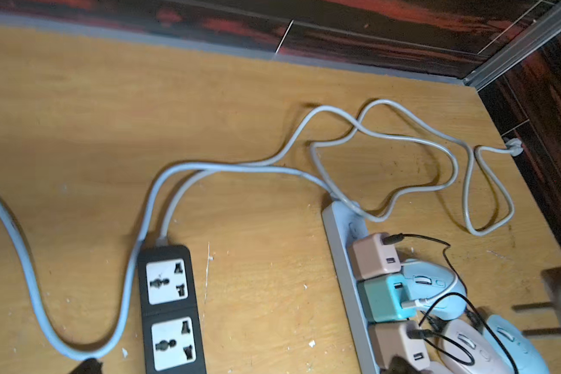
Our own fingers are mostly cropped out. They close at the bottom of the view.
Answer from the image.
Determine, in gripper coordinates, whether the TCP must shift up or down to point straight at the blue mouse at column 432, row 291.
Down.
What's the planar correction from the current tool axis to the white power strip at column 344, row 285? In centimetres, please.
Right: 12.3 cm, down: 13.9 cm.
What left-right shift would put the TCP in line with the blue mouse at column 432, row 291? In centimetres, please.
Right: 23.1 cm.
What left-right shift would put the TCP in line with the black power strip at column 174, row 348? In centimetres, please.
Left: 5.4 cm.
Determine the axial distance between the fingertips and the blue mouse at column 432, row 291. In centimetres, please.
20.2 cm.
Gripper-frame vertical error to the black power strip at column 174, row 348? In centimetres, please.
Down: 12.1 cm.
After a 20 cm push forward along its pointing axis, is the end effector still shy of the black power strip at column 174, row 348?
No.
